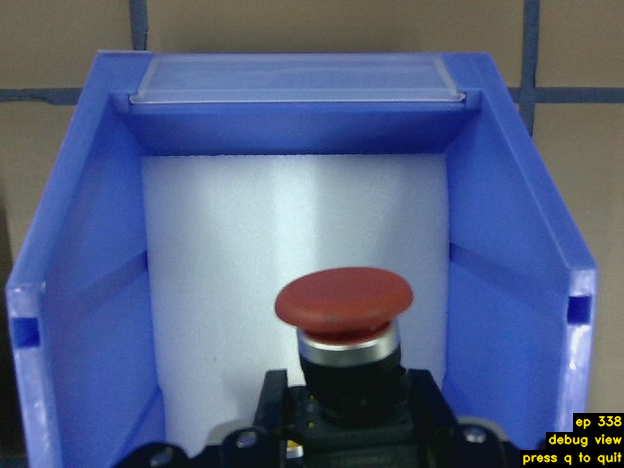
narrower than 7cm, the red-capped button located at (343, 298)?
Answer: yes
